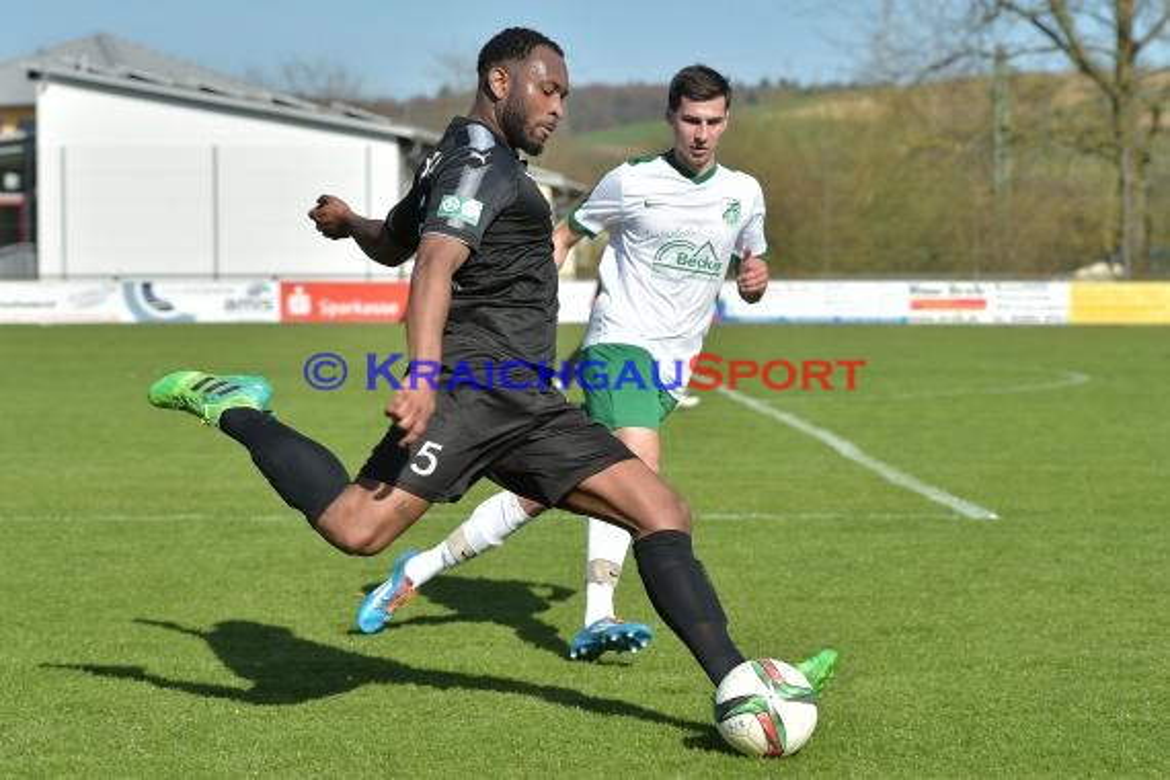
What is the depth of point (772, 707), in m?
9.87
